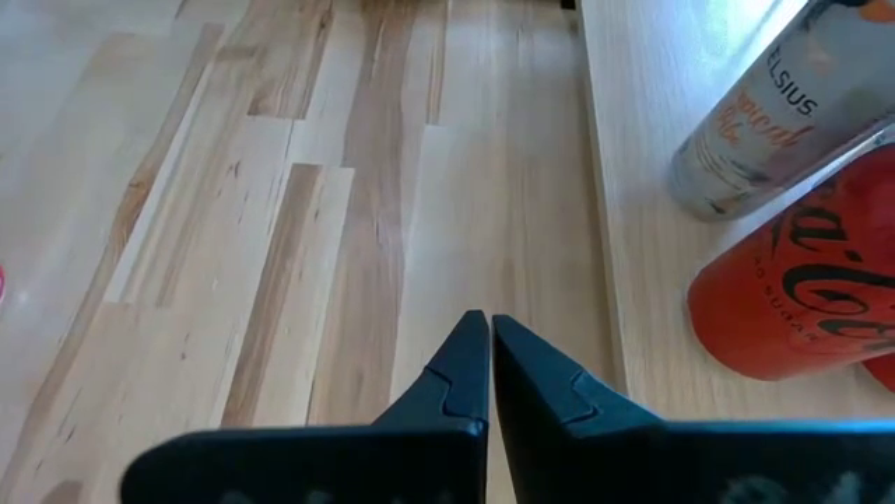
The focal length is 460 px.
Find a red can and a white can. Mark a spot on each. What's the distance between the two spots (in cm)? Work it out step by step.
Red can: at (790, 300), depth ≈ 17.4 cm
White can: at (808, 102), depth ≈ 18.7 cm
Difference across the image ≈ 8.2 cm
Depth difference = 18.7 - 17.4 = 1.3 cm
Total distance = √(difference across the image² + depth difference²) = √(8.2² + 1.3²) = 8.3 cm
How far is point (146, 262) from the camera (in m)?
0.28
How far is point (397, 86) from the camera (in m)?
0.36
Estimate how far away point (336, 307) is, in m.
0.28
